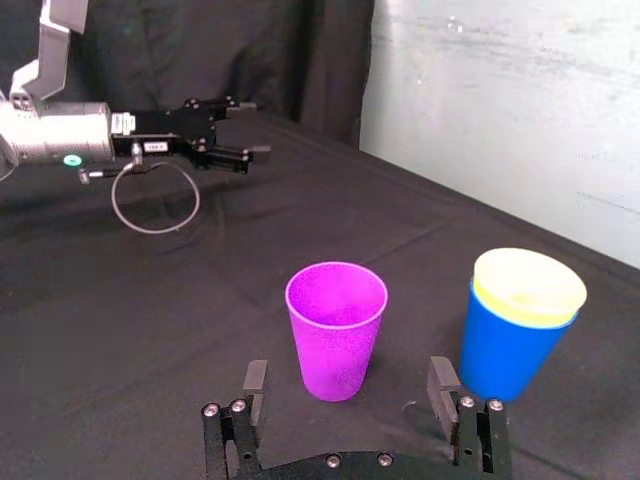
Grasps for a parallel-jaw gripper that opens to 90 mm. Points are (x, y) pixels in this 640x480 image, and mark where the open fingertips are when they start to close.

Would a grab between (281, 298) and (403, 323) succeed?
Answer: Yes

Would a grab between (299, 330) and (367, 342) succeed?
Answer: No

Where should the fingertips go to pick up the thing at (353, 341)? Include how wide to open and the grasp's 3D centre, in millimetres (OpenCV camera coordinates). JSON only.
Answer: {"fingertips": [[271, 323], [398, 329]], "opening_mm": 84, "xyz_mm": [7, 53, 262]}

